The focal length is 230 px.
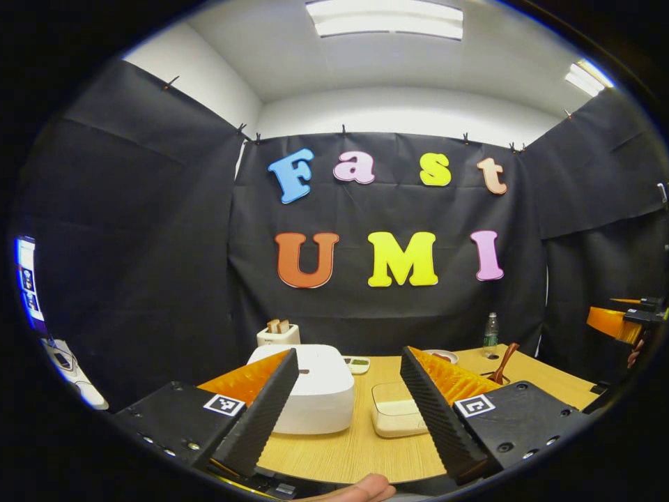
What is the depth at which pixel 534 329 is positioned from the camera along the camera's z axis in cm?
81.0

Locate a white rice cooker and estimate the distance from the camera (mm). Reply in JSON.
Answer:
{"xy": [320, 391], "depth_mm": 312}

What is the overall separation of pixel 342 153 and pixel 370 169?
0.645 ft

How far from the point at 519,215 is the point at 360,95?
6.232 ft

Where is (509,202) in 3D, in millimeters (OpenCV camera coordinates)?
(998, -330, 957)

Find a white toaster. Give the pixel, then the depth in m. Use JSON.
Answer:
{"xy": [278, 332], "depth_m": 0.774}

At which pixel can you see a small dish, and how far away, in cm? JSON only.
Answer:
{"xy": [356, 362], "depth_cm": 79.0}

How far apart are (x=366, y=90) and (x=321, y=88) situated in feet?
1.62

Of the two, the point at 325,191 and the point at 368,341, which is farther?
the point at 325,191

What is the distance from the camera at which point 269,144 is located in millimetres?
1203

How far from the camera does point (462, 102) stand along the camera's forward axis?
1.48 metres

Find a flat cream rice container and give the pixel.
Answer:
(391, 416)

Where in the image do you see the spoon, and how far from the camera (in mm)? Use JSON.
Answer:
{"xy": [502, 362], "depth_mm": 378}

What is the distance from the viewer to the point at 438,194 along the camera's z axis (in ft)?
3.47

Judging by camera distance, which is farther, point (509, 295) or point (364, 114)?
point (364, 114)

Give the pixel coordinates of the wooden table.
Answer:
(359,449)

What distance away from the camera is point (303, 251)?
110.1cm

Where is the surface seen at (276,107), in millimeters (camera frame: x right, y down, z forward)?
(-684, -1760, 1868)

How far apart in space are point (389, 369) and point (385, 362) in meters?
0.08

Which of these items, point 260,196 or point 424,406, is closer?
point 424,406

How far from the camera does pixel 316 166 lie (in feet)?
3.81

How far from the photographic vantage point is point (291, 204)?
1.15 meters

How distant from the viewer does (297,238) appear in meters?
1.11
